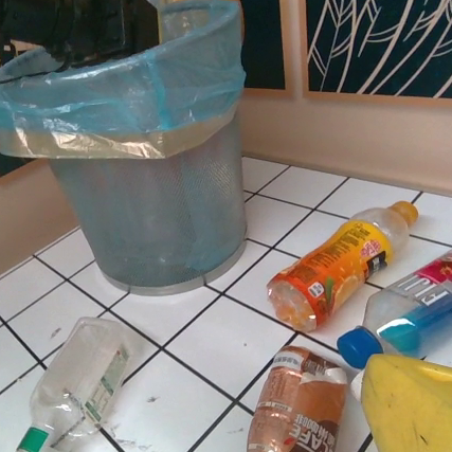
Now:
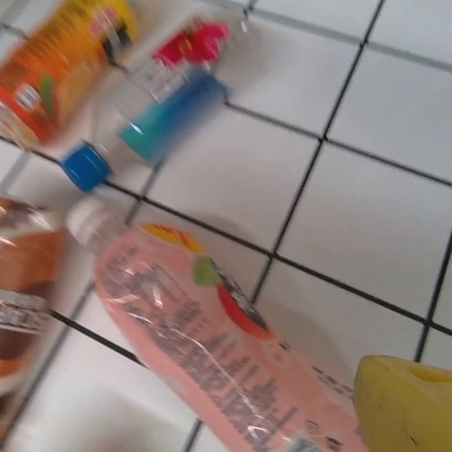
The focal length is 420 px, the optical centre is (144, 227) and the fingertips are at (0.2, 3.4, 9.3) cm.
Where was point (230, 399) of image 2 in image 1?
out of view
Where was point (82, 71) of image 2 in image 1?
[353, 281]
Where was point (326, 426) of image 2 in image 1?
out of view
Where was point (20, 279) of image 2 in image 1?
[318, 415]
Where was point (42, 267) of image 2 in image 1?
[334, 411]
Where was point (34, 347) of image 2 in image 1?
out of view
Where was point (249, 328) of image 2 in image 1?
out of view
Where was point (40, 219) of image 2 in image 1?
[332, 373]
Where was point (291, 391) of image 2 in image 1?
out of view
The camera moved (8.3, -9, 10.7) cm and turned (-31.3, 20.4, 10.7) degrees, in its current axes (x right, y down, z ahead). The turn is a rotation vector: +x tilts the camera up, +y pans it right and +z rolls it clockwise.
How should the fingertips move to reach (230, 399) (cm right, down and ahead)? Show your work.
In image 1: out of view, so can't triangulate
Depth ≈ 19.5 cm
Right of the camera = (x - centre x) * depth / focal length = (230 - 144) * 19.5 / 420 = 4.0 cm
Down from the camera = (y - centre y) * depth / focal length = (399 - 227) * 19.5 / 420 = 8.0 cm
Offset = (right, down, depth) - fingertips = (4.0, 8.0, 19.5) - (0.2, 3.4, 9.3) = (3.8, 4.6, 10.2) cm
Between the fingers? no
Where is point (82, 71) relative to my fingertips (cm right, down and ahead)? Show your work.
In image 1: (353, 281)
Lens distortion: small
Without the rotation = (353, 281) rotated by (31.3, -20.4, -10.7) degrees = (182, 19)
Disparity in x = 182 - 82 = 100 px
Pixels from centre = 182 - 144 = 38 px
Depth = (focal length * move right - pixels from centre * move ahead) / disparity = (420 * 8.3 - 38 * 10.7) / 100 = (3486 - 406.6) / 100 = 3079.4 / 100 = 30.8 cm
Right of the camera = (x - centre x) * depth / focal length = (82 - 144) * 30.8 / 420 = -4.5 cm
Down from the camera = (y - centre y) * depth / focal length = (71 - 227) * 30.8 / 420 = -11.4 cm
Offset = (right, down, depth) - fingertips = (-4.5, -11.4, 30.8) - (0.2, 3.4, 9.3) = (-4.7, -14.8, 21.5) cm
Between the fingers? no
